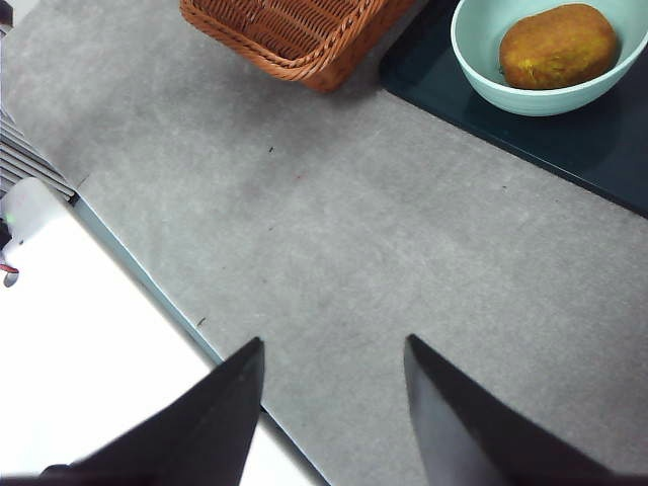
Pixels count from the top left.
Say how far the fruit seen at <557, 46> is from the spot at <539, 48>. I'd say 1.0 cm.
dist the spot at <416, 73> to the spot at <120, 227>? About 29.8 cm.
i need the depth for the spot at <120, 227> Depth: 42.7 cm.
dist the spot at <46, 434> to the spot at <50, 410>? I'd say 1.9 cm.
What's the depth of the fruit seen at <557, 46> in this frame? Estimated at 28.6 cm.
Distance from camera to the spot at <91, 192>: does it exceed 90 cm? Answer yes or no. no
